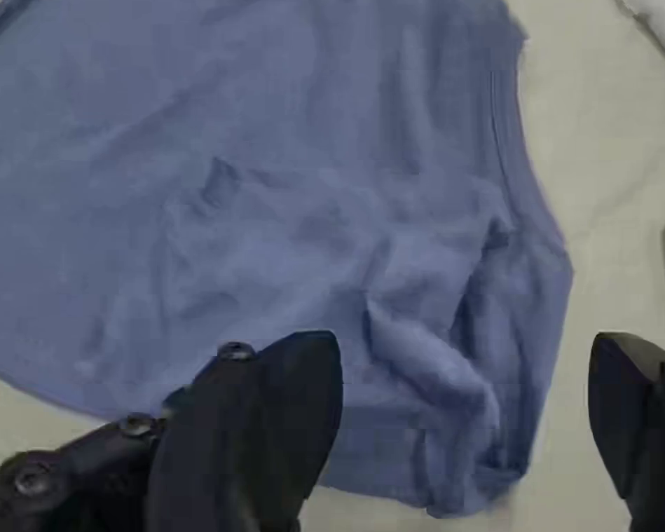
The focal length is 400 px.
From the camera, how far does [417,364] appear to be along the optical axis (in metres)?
0.172

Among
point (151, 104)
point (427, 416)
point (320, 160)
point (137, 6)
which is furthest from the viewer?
point (137, 6)

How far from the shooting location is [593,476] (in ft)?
0.500

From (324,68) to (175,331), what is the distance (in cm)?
19.3

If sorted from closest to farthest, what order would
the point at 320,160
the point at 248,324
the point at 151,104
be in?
1. the point at 248,324
2. the point at 320,160
3. the point at 151,104

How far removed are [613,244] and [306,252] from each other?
0.174 metres

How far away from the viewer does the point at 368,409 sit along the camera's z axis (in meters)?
0.177

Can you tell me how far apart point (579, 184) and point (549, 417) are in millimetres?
142

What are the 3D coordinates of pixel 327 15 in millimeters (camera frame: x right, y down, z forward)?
(-15, -196, 279)

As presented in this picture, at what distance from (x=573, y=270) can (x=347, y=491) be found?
6.36 inches

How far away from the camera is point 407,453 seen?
16.8 centimetres

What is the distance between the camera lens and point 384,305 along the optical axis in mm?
186

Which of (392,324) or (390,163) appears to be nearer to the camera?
(392,324)

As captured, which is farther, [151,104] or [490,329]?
[151,104]

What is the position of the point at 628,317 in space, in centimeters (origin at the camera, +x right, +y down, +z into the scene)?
(15.5, 3.8, 17.5)

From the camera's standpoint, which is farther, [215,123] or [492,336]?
[215,123]

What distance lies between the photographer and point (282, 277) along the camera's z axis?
203mm

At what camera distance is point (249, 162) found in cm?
23.5

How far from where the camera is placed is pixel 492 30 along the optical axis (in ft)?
0.790

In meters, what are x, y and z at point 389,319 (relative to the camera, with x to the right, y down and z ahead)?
(0.025, 0.024, 0.180)

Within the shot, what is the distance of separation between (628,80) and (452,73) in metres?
0.164

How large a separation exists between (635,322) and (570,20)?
11.38 inches

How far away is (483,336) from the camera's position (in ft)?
0.575
